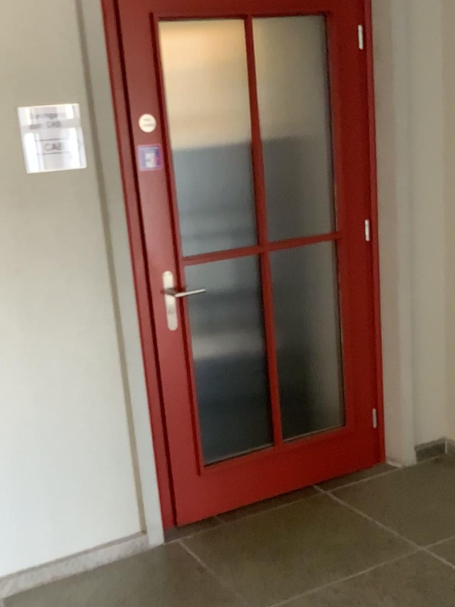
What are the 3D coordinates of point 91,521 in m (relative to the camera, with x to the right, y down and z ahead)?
(-0.53, 0.84, 2.98)

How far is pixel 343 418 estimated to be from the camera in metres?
3.65

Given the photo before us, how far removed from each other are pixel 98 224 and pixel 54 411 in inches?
27.6

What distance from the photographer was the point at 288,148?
3630mm

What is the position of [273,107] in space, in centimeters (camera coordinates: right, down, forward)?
(20, -83, 342)

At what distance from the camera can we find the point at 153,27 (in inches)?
114

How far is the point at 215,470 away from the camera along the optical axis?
3296mm

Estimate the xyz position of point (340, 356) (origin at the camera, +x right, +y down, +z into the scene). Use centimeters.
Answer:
(52, 25, 364)

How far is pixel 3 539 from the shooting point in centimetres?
282

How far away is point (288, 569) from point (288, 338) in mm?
1314

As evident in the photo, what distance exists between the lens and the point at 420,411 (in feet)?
12.2

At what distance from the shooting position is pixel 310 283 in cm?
386

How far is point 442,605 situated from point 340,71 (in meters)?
2.11

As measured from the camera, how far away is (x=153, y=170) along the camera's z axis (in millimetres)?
2966

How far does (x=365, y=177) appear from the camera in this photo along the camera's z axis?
11.2 feet

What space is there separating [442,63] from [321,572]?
2.17 metres

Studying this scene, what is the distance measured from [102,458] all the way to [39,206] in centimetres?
98
